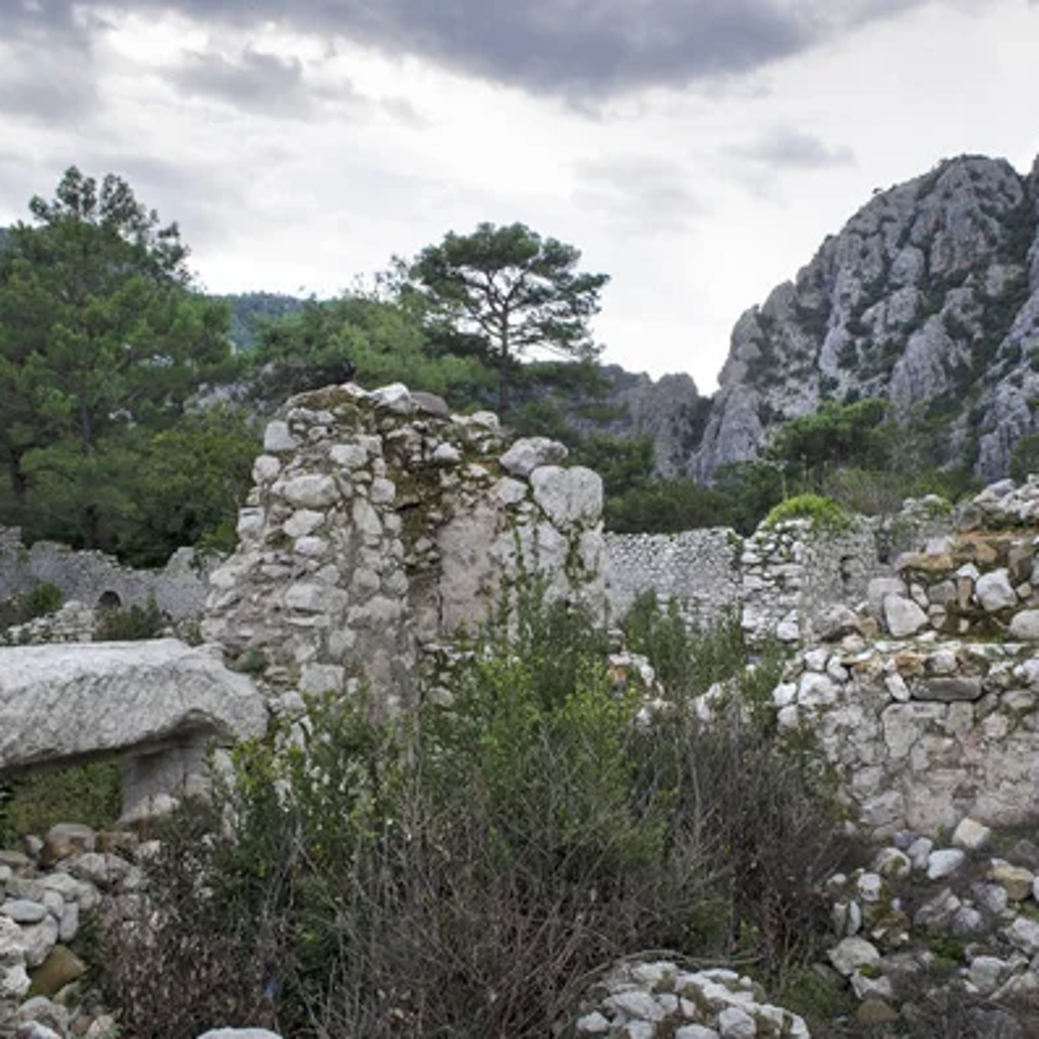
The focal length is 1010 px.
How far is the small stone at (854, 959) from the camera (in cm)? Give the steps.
Opposite edges: (830, 963), (876, 947)
Actual span ≈ 19.5 cm
Apparent span = √((876 - 830)² + (963 - 947)²) = 49 px
Distance = focal length · actual span / apparent span = 1010 · 19.5 / 49 = 401.9 cm
